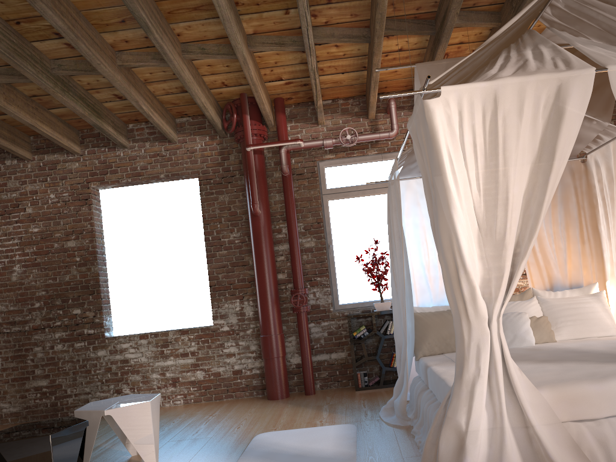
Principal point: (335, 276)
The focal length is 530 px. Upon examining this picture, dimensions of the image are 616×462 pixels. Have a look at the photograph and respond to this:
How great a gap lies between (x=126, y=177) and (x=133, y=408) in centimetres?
347

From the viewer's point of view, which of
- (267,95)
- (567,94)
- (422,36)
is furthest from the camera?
(267,95)

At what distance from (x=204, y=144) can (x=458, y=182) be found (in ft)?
14.3

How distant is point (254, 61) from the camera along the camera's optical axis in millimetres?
5024

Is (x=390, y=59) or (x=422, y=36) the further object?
(x=390, y=59)

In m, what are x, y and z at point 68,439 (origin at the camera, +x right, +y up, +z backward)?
(-1.59, -0.98, -3.19)

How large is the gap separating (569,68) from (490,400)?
173 centimetres

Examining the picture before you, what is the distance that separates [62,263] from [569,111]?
227 inches

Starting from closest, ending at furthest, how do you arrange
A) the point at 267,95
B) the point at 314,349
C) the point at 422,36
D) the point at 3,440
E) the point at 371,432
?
the point at 3,440 → the point at 371,432 → the point at 422,36 → the point at 267,95 → the point at 314,349

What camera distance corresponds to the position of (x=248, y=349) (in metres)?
6.21

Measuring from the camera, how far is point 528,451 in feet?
8.62

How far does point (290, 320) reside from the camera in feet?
20.3

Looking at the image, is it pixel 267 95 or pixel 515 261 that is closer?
pixel 515 261

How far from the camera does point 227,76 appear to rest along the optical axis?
540 centimetres

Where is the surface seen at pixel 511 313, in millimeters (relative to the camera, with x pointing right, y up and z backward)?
(1508, -308, -4511)

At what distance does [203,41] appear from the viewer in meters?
4.70

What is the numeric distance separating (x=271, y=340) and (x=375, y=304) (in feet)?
3.99

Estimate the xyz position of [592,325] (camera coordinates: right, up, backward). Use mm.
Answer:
(2183, -408, -4489)

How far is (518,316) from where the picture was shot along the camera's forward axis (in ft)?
14.6

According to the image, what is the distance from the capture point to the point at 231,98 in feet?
19.4

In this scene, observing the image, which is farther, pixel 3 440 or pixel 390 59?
pixel 390 59

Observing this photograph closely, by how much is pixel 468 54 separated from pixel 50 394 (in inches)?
238

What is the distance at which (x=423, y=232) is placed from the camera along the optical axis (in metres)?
4.93
